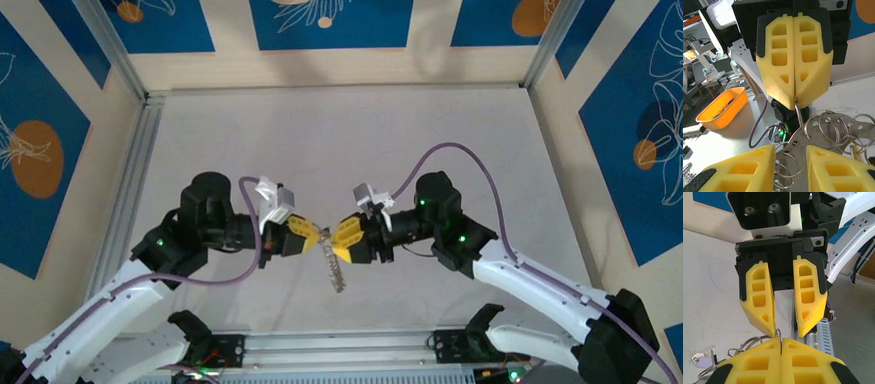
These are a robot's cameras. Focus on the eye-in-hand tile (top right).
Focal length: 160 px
Q: How far away from the viewer does point (717, 57) sit?
A: 119.2 centimeters
Q: Depth of point (828, 35) from the viewer?
A: 10.1 centimeters
Q: If I'm looking through this camera, how far away is point (730, 122)?
A: 69.5 centimeters
Q: In three-dimensional space, how far apart are point (803, 15) and point (717, 57)?
A: 120.1 centimeters
Q: Distance of point (816, 150) from the lens?
A: 8.1 centimeters
Q: Judging by depth only, is point (803, 15) nearer to the viewer than point (817, 107)?
A: yes
Q: Tell me if point (823, 99) is nearer to the camera than 20 centimeters.
A: no
